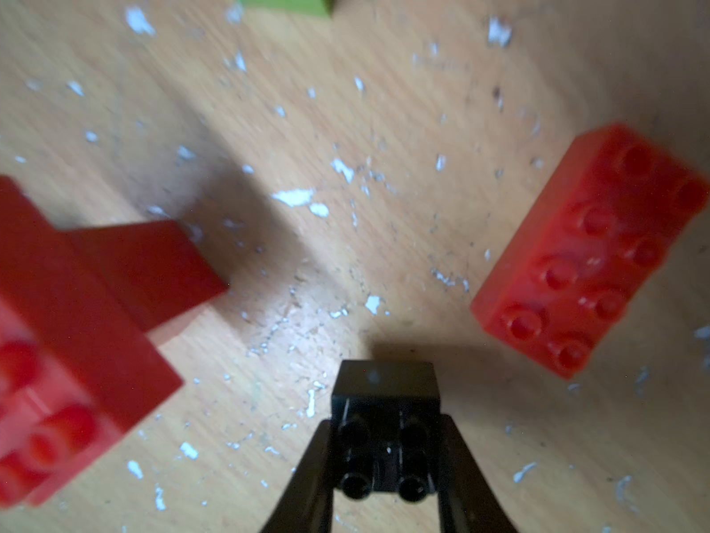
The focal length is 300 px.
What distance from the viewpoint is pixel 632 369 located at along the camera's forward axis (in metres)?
0.10

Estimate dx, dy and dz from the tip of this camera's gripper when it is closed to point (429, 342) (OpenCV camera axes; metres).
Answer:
(0.020, -0.024, 0.013)

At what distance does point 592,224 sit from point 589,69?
46 millimetres

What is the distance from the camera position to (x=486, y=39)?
0.284ft

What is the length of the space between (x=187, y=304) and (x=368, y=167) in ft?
0.23

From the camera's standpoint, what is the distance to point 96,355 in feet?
0.23

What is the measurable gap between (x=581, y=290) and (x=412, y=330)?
5.3 centimetres

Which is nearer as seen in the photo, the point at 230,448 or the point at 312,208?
the point at 312,208

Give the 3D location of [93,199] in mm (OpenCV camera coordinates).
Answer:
(-95, -23, 116)

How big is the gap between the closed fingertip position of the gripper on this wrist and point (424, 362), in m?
0.03

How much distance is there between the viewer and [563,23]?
8.3 centimetres

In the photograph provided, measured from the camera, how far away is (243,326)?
0.12 meters

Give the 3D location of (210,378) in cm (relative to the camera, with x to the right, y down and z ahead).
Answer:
(-5.8, 4.2, 12.5)

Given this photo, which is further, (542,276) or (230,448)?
(230,448)

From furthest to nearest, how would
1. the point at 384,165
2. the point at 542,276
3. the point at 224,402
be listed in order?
the point at 224,402 > the point at 384,165 > the point at 542,276

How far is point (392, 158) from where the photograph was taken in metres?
0.10

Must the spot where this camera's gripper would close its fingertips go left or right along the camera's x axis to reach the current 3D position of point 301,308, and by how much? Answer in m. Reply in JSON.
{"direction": "left", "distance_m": 0.027}

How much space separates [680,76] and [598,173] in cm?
4.5

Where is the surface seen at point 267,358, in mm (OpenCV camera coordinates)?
(-33, 33, 119)

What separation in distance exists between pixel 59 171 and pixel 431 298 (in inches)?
5.54

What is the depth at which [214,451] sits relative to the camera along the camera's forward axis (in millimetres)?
133

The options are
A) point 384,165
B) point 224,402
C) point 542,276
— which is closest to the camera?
point 542,276

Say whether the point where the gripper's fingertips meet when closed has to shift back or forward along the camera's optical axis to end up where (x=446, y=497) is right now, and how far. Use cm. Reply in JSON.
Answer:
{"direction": "back", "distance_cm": 2.4}

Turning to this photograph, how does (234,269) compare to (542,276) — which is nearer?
(542,276)

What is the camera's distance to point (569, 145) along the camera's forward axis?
0.09 metres

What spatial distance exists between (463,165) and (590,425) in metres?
0.10

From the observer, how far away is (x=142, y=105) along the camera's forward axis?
106mm
